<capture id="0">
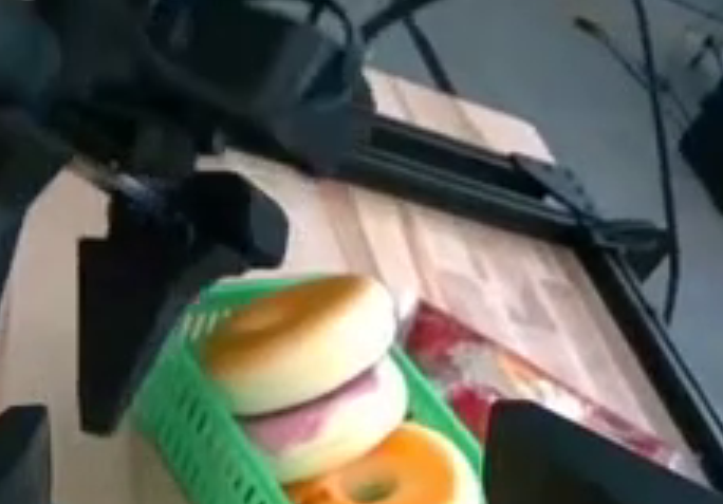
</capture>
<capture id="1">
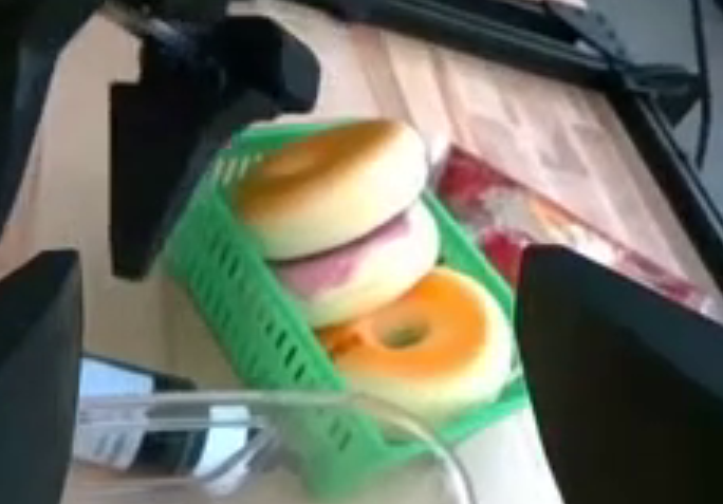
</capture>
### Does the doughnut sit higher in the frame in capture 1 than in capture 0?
yes

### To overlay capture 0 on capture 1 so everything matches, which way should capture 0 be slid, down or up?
up

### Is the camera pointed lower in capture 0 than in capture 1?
no

